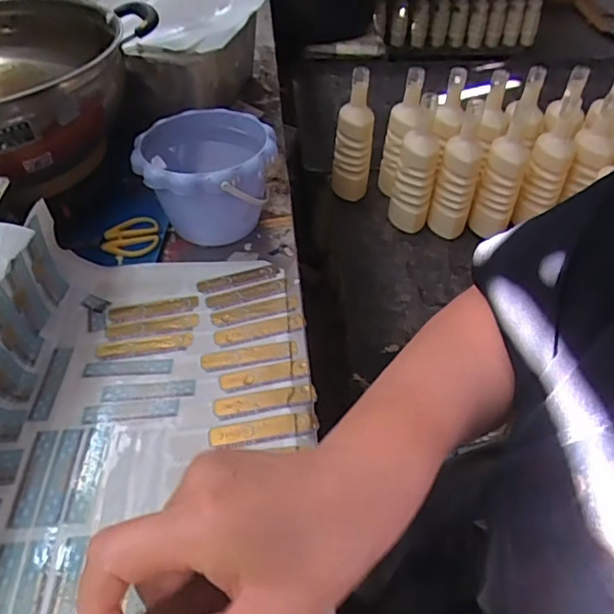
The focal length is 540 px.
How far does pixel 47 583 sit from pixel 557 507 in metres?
0.35

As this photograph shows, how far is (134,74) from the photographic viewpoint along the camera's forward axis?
0.72m

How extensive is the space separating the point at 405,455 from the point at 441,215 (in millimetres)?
839

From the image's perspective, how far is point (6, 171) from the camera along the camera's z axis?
20.50 inches

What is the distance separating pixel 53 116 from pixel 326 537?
0.47 meters

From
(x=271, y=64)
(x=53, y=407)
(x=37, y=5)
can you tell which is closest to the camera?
(x=53, y=407)

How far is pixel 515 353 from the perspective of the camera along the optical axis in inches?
13.51

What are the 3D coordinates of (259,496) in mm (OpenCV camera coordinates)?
(-19, 77, 218)

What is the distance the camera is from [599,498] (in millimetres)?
230

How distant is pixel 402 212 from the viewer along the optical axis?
107.0cm

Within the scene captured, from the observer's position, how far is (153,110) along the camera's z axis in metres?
0.78

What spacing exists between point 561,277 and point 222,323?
34.3 centimetres

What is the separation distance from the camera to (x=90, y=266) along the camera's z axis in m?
0.60

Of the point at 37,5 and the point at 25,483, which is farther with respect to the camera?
the point at 37,5

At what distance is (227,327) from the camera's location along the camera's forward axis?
0.55 metres

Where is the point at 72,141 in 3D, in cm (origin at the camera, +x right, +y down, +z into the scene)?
(-24.1, -17.0, 55.2)

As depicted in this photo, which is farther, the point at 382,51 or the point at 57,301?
the point at 382,51

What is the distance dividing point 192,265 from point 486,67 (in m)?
1.69

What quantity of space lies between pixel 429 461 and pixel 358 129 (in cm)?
90.4

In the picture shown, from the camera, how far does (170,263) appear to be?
0.61 m

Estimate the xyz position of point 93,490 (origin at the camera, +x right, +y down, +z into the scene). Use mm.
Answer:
(-170, 145, 426)

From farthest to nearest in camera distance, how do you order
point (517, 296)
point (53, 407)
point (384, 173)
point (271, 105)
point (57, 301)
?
point (384, 173) → point (271, 105) → point (57, 301) → point (53, 407) → point (517, 296)

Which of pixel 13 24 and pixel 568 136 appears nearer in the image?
pixel 13 24
